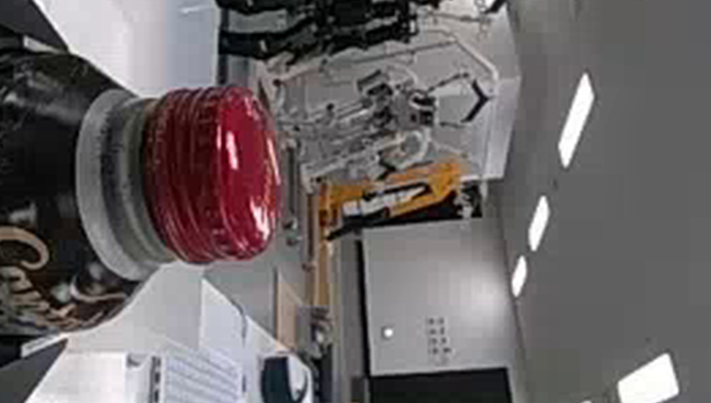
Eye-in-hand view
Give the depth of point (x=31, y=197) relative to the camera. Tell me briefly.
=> Estimated at 0.10 m.
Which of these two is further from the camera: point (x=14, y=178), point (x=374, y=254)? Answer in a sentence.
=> Point (x=374, y=254) lies farther out.
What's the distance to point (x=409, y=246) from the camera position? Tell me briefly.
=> Roughly 7.74 m from the viewpoint.
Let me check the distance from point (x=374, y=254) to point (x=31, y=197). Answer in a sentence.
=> The distance is about 7.64 m.
